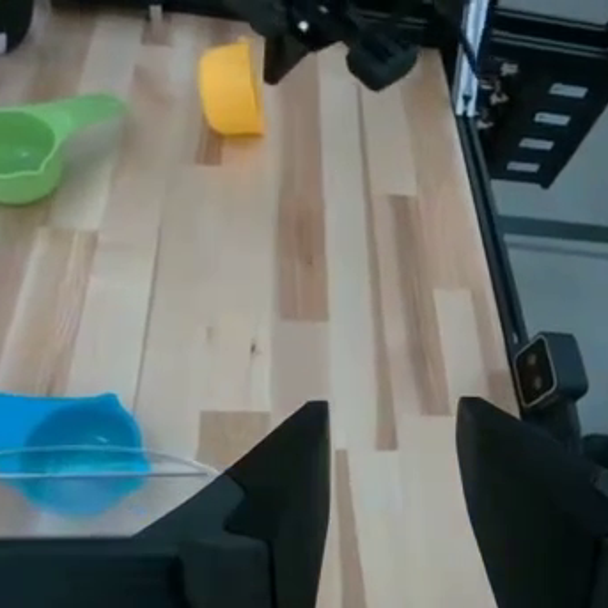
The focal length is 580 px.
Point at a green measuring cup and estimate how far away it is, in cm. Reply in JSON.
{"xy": [6, 142], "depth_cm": 44.3}
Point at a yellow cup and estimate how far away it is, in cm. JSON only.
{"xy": [226, 78], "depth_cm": 47.1}
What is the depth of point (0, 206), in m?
0.44
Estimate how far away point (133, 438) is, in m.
0.34
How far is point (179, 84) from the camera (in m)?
0.55
